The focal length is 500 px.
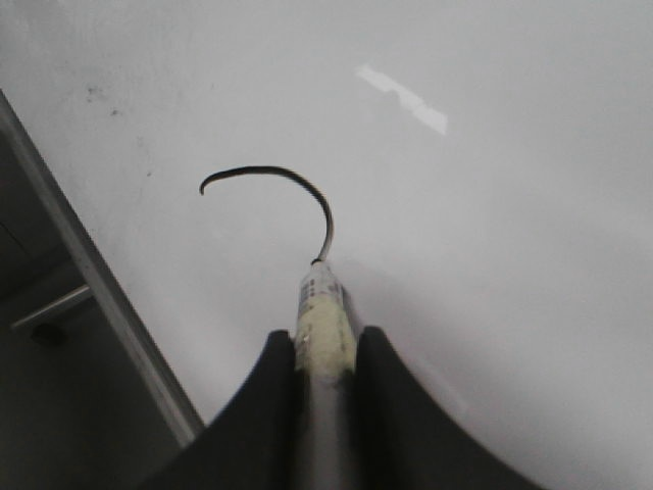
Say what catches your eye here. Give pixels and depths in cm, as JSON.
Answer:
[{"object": "marker", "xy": [324, 306], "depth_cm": 12.0}, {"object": "hook", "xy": [303, 181], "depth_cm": 19.2}]

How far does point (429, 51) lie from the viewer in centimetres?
16.6

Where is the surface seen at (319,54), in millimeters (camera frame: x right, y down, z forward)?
(-4, -68, 191)

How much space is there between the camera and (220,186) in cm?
21.7

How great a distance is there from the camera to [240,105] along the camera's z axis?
0.701 ft

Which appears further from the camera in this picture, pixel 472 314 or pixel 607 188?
pixel 472 314

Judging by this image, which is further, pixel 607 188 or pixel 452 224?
pixel 452 224

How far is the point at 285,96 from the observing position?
0.656ft

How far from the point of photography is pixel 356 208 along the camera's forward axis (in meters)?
0.177

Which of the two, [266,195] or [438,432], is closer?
[438,432]

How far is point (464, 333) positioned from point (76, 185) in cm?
23.6

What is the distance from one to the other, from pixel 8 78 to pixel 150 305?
0.680 ft

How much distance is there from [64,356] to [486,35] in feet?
3.895

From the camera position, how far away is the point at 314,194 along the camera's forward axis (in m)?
0.189

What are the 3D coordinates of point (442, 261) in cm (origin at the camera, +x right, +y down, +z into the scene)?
(3.5, 0.9, 15.7)

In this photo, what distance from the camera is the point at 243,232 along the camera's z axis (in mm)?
210

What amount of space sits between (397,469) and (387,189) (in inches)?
4.55

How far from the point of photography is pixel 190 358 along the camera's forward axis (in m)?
0.232
